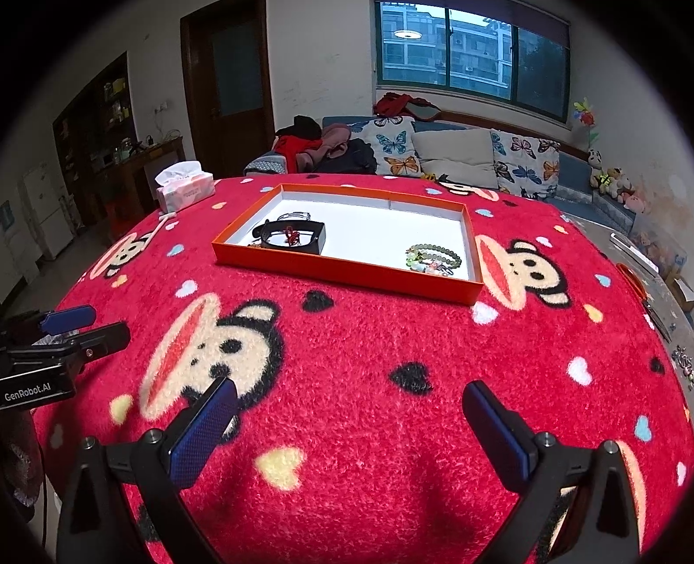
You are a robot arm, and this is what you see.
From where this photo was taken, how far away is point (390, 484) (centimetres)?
12.5 centimetres
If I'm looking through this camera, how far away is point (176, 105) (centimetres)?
176.7 centimetres
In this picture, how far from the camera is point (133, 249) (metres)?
0.375 metres
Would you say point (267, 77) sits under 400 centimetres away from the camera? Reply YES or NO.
YES
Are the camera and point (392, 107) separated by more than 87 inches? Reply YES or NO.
NO
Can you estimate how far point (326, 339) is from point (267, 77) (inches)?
90.0 inches
